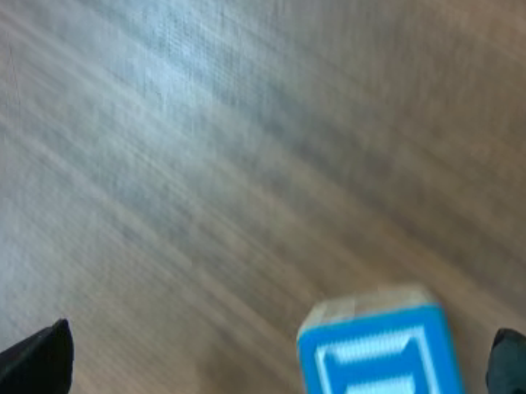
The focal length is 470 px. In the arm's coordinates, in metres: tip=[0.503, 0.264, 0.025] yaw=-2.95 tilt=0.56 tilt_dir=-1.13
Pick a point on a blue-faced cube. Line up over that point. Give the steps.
Blue-faced cube: at (382, 383)
Going straight down, the gripper lands at: (297, 323)
Gap right in the image ≈ 0.021 m
Gap up in the image ≈ -0.011 m
Image right, in the arm's axes = (cos(yaw), sin(yaw)) = (cos(-2.95), sin(-2.95)) = (-0.982, -0.190)
Image up, in the arm's axes = (-sin(yaw), cos(yaw)) = (0.190, -0.982)
Move = gap right * image right + gap up * image up = 0.021 * (-0.982, -0.190) + (-0.011) * (0.190, -0.982) = (-0.023, 0.007) m
Target = tip + move = (0.503, 0.264) + (-0.023, 0.007) = (0.480, 0.271) m
Length of the move = sqrt((-0.023)^2 + 0.007^2) = 0.024 m
Already lined up (within 0.02 m)? 0.024 >= 0.02, so no
